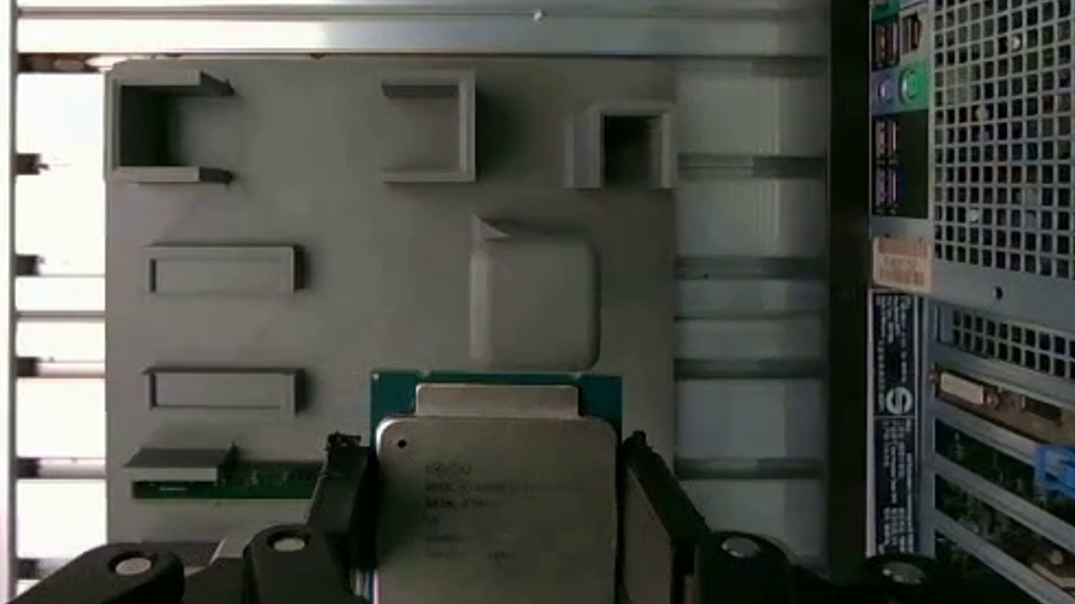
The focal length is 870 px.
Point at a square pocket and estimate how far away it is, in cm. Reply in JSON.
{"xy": [533, 298], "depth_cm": 19.2}
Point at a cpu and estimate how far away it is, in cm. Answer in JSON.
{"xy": [491, 539], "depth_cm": 14.9}
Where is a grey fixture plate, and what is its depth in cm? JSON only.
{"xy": [342, 211], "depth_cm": 33.0}
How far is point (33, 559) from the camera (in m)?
0.340
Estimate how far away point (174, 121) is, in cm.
33.1
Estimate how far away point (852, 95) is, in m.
0.320
